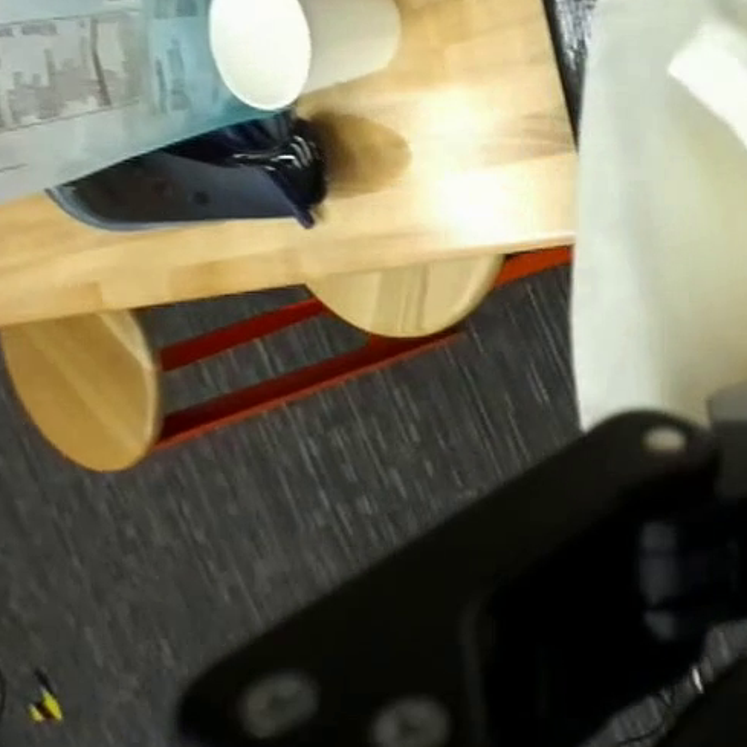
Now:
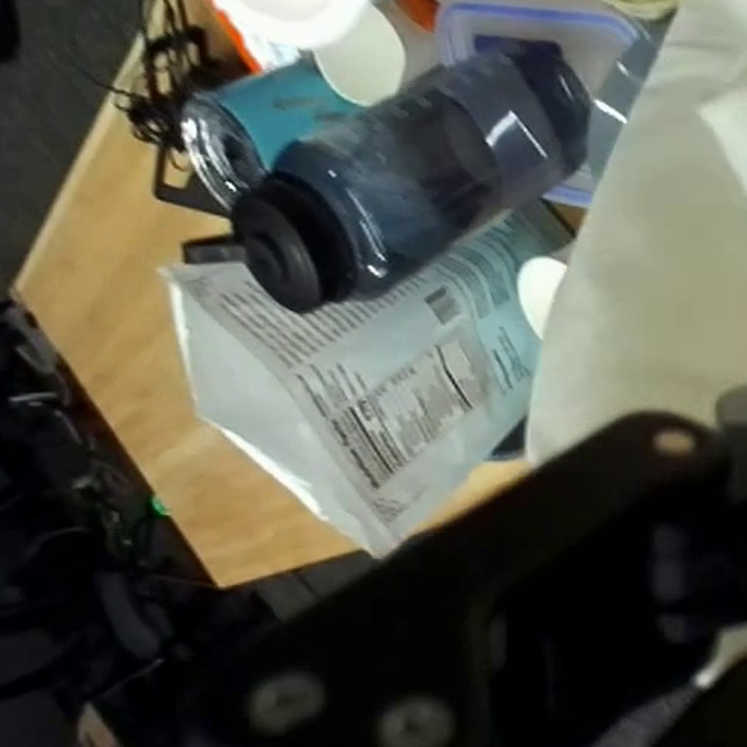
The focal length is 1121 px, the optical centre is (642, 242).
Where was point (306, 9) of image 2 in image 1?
out of view
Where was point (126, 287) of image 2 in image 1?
out of view
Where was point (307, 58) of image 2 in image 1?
out of view
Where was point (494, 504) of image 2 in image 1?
on the gripper
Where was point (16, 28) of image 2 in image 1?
out of view
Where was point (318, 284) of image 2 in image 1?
out of view
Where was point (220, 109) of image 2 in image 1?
out of view
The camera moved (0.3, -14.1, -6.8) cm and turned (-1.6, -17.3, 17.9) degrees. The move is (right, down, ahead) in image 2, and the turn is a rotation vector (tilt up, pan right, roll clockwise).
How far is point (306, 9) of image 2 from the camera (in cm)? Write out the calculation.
In image 1: out of view, so can't triangulate
Depth by eye: about 63.1 cm
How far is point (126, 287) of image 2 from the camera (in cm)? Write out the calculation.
In image 1: out of view, so can't triangulate
Depth by eye: about 160.8 cm
